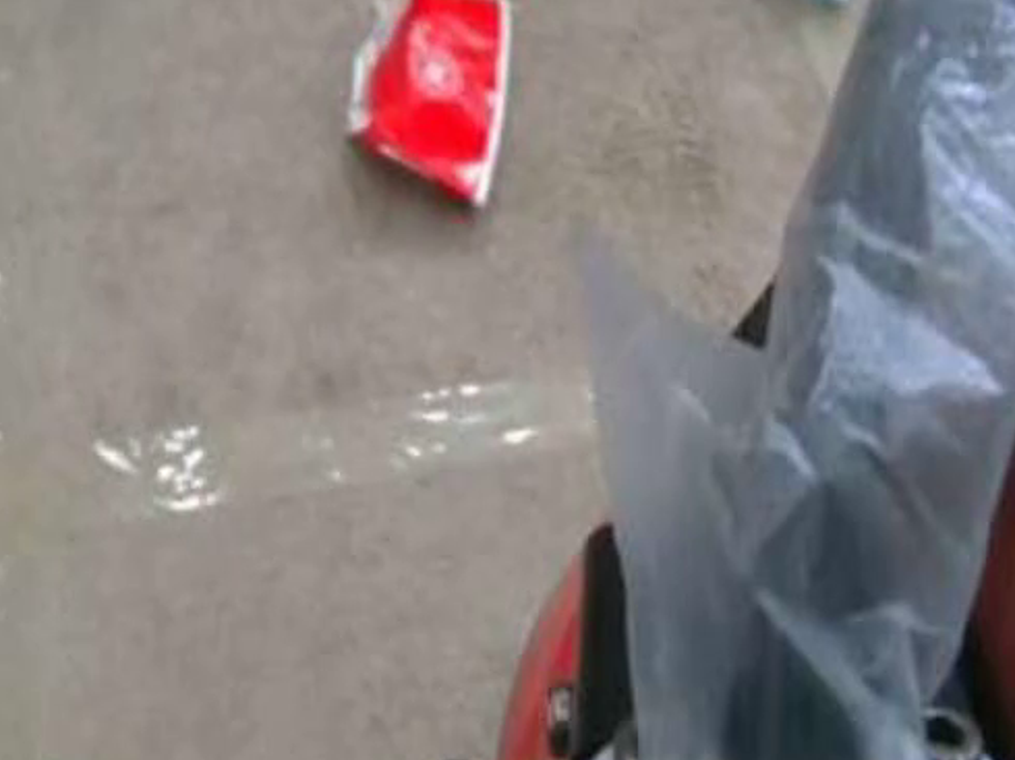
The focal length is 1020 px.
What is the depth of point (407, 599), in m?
0.56
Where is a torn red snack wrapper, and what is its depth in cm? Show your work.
Pixel: (427, 104)
Endpoints: (354, 60), (504, 102)
Size in the image = √((504 − 354)² + (102 − 60)²) = 156 px
Physical size ≈ 10.1 cm
Depth = focal length × physical size ÷ size in the image = 1020 × 10.1 ÷ 156 = 66.0 cm
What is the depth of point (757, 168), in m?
0.74
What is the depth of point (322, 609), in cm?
55.2
